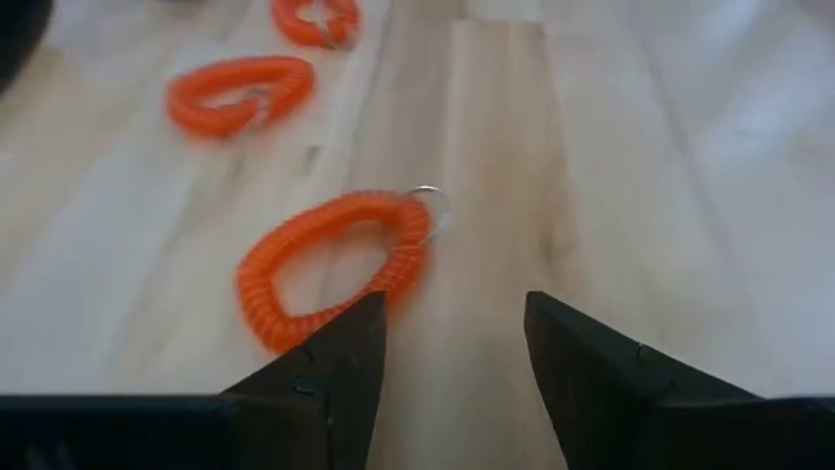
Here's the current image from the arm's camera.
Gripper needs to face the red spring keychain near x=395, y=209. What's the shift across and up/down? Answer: Go 1.8 centimeters left and 1.8 centimeters up.
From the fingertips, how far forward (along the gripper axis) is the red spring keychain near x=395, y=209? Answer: The red spring keychain near x=395, y=209: 3.3 centimeters.
